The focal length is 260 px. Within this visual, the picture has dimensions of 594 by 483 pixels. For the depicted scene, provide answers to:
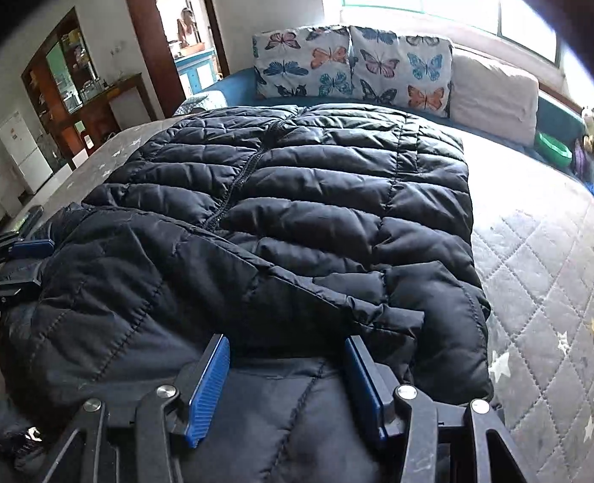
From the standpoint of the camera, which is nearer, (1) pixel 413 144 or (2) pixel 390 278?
(2) pixel 390 278

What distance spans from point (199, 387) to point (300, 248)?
0.108 meters

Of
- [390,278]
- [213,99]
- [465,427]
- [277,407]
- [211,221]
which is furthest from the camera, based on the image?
[213,99]

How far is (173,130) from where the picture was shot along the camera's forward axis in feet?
0.960

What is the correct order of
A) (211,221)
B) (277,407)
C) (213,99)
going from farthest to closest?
(213,99)
(211,221)
(277,407)

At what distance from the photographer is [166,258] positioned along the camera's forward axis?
0.415ft

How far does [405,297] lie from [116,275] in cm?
15.4

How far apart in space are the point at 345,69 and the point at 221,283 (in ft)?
4.304

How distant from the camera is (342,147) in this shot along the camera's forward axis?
222 mm

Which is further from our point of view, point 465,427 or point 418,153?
point 418,153

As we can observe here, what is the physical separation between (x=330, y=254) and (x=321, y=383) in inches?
3.21

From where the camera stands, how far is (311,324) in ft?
0.354

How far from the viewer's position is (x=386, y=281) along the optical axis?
12.5cm

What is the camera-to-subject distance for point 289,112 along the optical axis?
334 mm

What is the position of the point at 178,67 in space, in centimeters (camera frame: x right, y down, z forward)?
(-102.9, -162.5, 179.4)

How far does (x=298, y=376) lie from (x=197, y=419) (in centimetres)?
4.9

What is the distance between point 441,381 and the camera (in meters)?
0.085

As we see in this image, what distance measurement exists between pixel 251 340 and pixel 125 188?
221 millimetres

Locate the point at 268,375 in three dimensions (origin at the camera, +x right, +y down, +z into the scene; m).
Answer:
(-0.012, 0.056, 0.100)

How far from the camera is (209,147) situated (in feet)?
0.850

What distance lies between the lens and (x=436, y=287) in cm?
10.9

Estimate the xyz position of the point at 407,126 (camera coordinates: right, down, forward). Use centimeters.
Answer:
(11.8, -12.5, 23.9)
